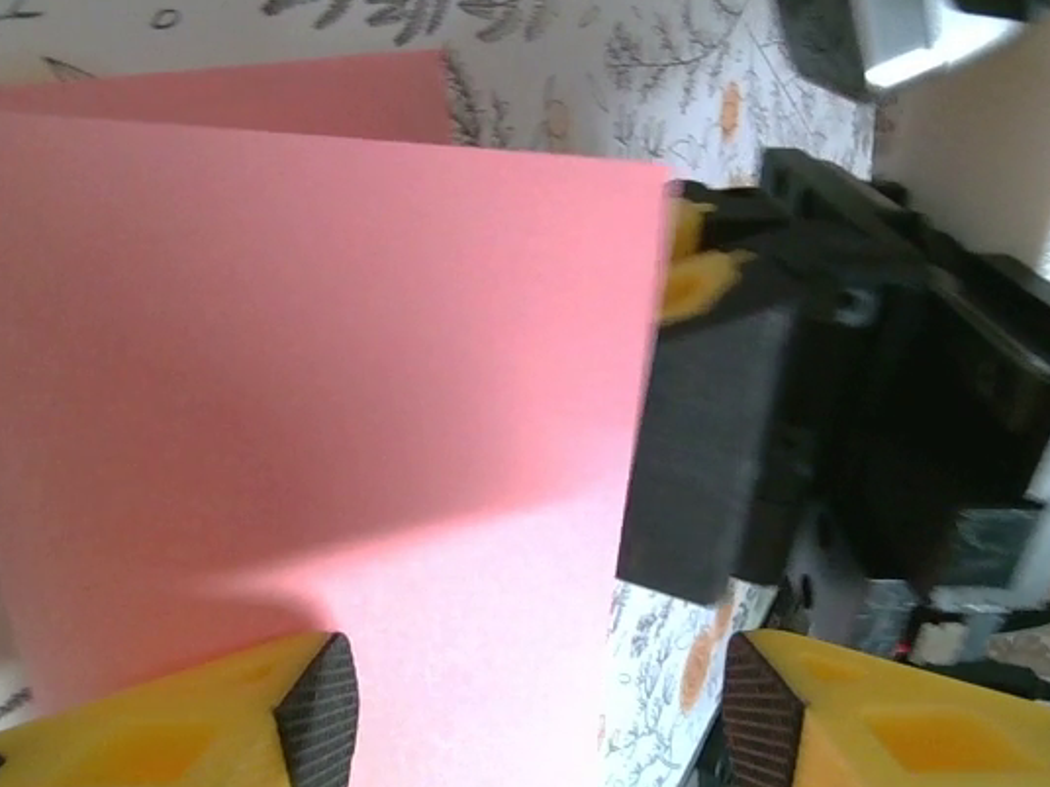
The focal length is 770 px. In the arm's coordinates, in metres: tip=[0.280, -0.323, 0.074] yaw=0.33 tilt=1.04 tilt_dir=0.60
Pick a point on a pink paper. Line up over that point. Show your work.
Pink paper: pixel (216, 462)
Going straight down, the gripper lands at: (234, 561)
Offset right in the image ≈ -0.019 m
Offset up in the image ≈ 0.027 m
Image right, in the arm's axes = (cos(yaw), sin(yaw)) = (cos(0.33), sin(0.33)) = (0.946, 0.324)
Image up, in the arm's axes = (-sin(yaw), cos(yaw)) = (-0.324, 0.946)
Move = offset right × image right + offset up × image up = -0.019 × (0.946, 0.324) + 0.027 × (-0.324, 0.946) = (-0.027, 0.019) m
Goal = tip + move = (0.280, -0.323) + (-0.027, 0.019) = (0.253, -0.304) m
Distance to move = √((-0.027)² + 0.019²) = 0.033 m
Lined up before moving (within 0.02 m)? 0.033 ≥ 0.02, so no
